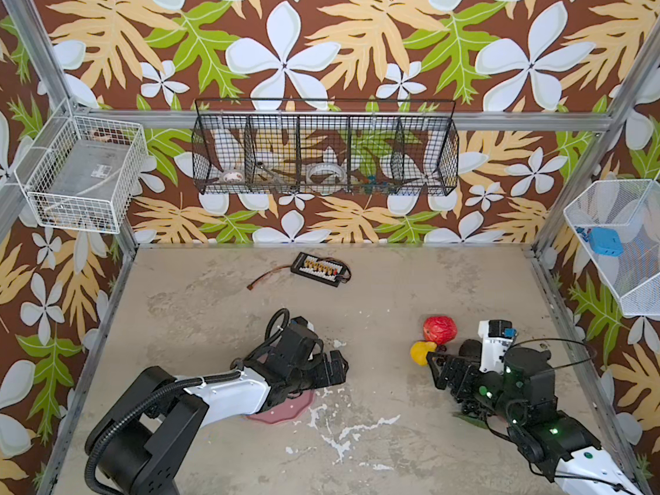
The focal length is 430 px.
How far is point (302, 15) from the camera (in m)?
0.798
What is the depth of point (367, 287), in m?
1.143
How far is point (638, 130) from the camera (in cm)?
89.8
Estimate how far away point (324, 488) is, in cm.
82.3
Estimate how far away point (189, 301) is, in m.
1.104
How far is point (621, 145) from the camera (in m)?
0.951
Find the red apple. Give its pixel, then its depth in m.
(442, 329), 0.981 m
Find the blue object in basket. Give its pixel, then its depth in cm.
(604, 241), 87.2 cm
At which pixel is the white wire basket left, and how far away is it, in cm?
(78, 173), 86.6 cm
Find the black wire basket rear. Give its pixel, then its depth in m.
(249, 146), 0.972 m
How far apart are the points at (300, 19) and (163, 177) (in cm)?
50.2
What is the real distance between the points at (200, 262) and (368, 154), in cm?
54.1
